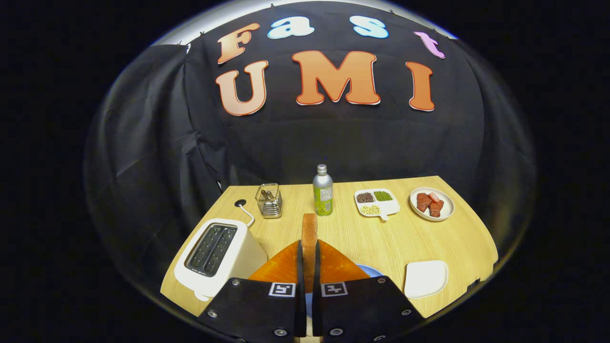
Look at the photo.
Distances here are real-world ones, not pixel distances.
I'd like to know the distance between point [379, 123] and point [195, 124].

98.7 cm

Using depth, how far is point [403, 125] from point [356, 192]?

42.9 cm

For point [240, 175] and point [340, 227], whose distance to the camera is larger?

point [240, 175]

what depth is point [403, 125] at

58.7 cm

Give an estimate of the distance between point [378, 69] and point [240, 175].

101.1 cm

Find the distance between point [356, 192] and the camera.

59.7 cm

